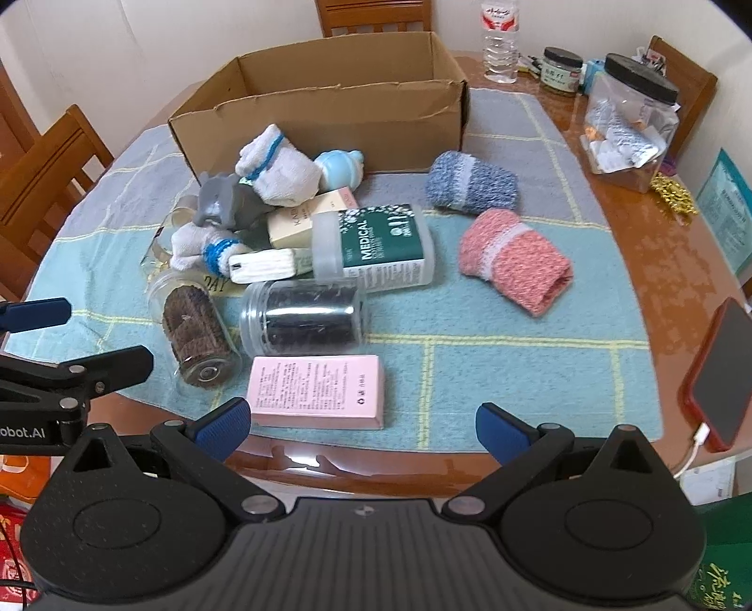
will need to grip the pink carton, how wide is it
4.2 centimetres
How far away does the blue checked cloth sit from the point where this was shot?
22.7 centimetres
